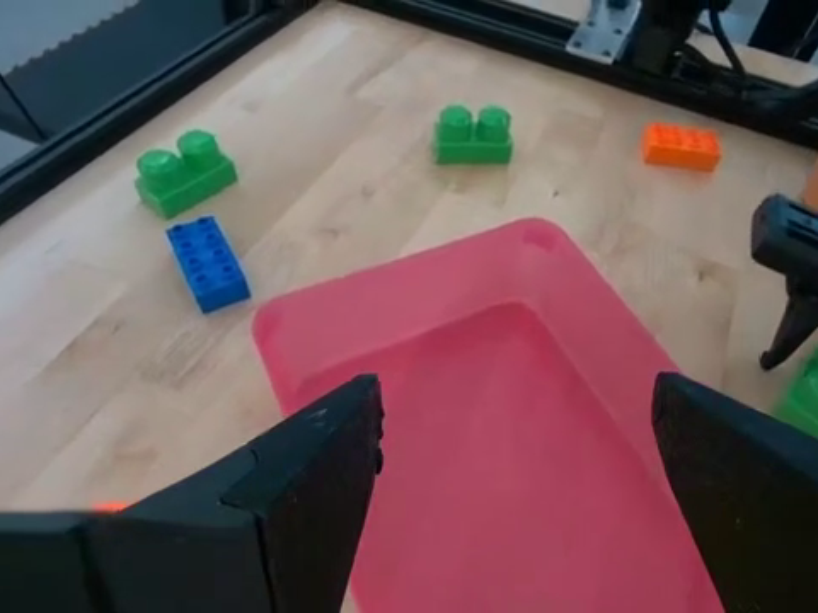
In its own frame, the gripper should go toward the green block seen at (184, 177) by 0.210 m to the left and 0.012 m up.
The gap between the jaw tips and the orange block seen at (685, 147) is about 0.447 m.
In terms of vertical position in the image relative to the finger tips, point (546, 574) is further down.
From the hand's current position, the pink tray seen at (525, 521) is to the right.
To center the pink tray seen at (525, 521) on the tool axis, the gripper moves 0.021 m to the right and 0.147 m down.
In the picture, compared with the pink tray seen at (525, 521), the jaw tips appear higher.
